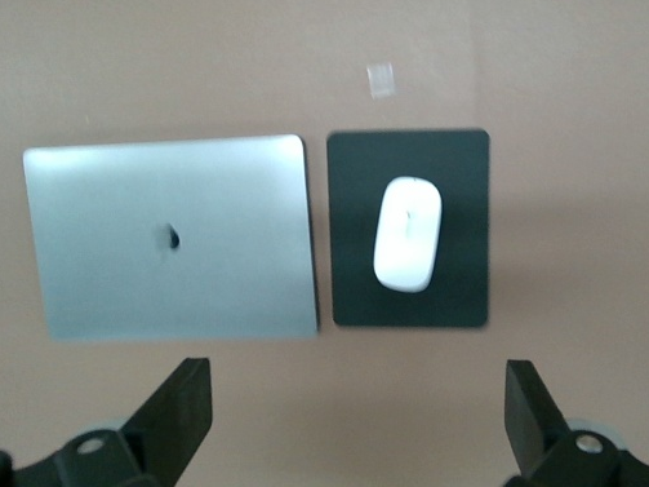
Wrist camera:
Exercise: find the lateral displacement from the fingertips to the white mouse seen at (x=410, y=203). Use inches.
Right by 1.2 inches

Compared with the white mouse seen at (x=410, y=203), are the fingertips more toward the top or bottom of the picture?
Bottom

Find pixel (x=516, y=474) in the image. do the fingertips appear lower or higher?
Higher

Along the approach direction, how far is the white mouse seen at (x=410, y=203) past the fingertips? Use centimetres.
34.1 centimetres

